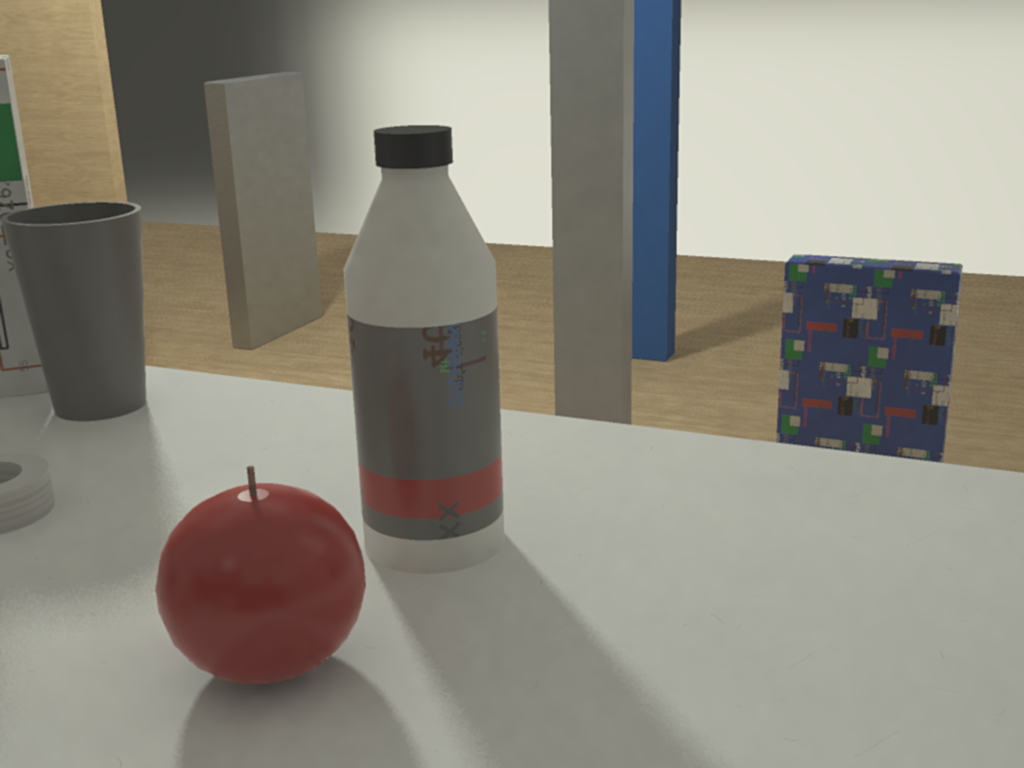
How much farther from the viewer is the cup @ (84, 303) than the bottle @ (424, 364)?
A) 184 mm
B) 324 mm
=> A) 184 mm
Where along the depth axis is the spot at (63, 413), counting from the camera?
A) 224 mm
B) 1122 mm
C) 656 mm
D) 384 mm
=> C) 656 mm
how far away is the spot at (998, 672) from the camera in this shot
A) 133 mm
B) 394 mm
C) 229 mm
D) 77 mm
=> B) 394 mm
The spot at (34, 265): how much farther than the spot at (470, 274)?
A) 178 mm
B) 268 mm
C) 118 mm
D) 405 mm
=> A) 178 mm
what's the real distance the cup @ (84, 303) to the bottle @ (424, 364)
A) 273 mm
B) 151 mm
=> A) 273 mm
